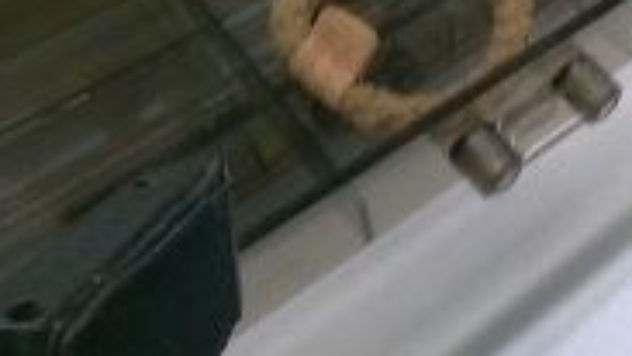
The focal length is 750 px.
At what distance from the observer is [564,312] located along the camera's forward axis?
0.657 feet

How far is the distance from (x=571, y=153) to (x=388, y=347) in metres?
0.082

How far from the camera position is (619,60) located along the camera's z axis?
14.8 centimetres

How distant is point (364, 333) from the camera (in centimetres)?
20.8

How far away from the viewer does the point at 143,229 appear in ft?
0.263

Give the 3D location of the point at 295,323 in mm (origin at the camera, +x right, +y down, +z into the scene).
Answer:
(-5, 40, 213)

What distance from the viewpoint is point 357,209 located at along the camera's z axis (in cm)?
13.0

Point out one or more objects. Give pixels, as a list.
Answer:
- braided ring [398,25]

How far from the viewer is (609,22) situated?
0.431ft

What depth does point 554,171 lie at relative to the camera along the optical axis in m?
0.222

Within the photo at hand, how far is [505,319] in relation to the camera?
20.3 centimetres

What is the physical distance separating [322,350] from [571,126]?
0.103 m

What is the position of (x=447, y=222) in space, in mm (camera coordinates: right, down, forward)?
(39, 13, 220)

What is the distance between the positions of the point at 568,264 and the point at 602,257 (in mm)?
10
